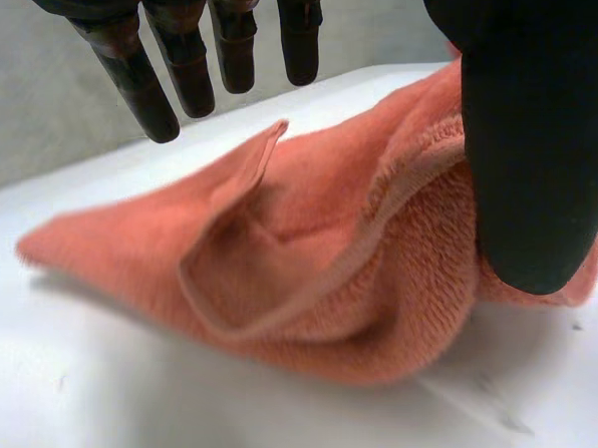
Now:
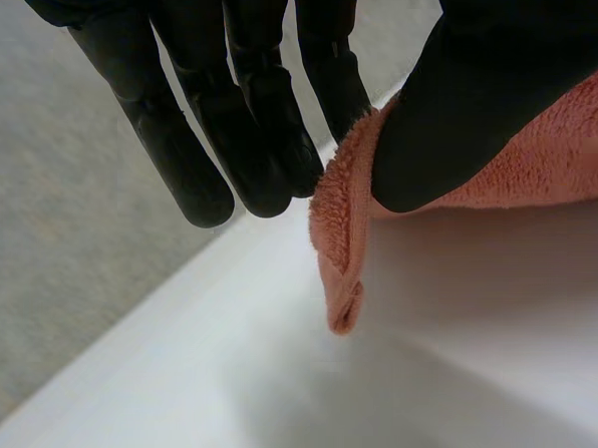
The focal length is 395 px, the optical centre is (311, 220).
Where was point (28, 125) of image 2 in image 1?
out of view
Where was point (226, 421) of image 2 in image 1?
out of view
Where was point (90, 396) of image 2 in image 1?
out of view
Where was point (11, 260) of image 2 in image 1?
out of view
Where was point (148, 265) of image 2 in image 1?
out of view
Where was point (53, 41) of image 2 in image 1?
out of view
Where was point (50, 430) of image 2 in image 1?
out of view
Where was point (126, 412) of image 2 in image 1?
out of view
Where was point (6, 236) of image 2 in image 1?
out of view
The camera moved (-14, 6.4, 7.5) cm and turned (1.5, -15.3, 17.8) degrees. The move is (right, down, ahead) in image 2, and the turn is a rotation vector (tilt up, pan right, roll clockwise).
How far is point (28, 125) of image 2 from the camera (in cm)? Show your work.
In image 1: out of view, so can't triangulate
Depth by eye ≈ 47.6 cm
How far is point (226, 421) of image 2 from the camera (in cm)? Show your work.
In image 1: out of view, so can't triangulate
Depth by eye ≈ 22.3 cm
